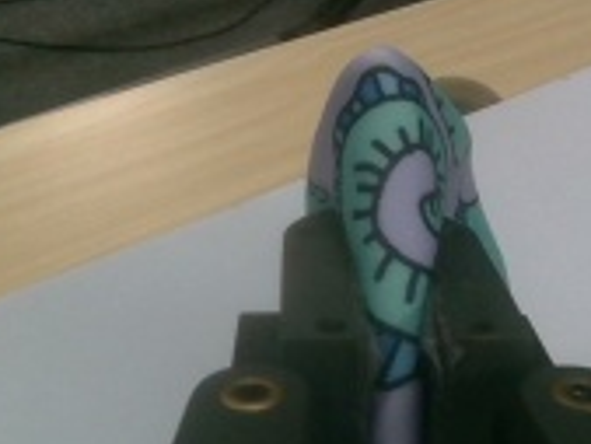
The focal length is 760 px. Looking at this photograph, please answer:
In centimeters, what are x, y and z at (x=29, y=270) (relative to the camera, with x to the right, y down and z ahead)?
(-10.7, 2.0, 30.8)

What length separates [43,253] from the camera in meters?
0.314

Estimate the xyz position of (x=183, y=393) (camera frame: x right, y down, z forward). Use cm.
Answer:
(-3.8, 5.8, 25.8)

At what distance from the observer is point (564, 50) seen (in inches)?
17.50

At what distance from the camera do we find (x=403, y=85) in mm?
101

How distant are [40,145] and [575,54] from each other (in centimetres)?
30.4

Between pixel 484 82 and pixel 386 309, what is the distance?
0.349 m

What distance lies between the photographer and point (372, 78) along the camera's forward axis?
0.336 feet

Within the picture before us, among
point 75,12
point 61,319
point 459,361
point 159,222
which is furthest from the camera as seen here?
point 75,12

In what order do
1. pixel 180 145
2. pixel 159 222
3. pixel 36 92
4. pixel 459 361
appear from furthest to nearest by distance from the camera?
pixel 36 92
pixel 180 145
pixel 159 222
pixel 459 361

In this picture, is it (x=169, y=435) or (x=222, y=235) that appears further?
(x=222, y=235)

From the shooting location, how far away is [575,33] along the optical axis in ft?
1.499

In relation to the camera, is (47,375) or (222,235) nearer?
(47,375)

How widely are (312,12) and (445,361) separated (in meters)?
1.492

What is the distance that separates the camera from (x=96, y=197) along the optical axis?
33.5 centimetres

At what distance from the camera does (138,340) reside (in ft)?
0.879

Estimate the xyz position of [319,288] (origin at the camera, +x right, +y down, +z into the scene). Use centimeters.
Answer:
(0.3, 0.8, 8.9)

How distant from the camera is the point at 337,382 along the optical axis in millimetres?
79

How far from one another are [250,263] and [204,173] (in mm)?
73

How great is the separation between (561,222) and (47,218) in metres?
0.222

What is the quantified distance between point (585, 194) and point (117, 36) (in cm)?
119.2

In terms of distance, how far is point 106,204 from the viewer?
0.333 meters

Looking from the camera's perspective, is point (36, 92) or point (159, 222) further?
point (36, 92)
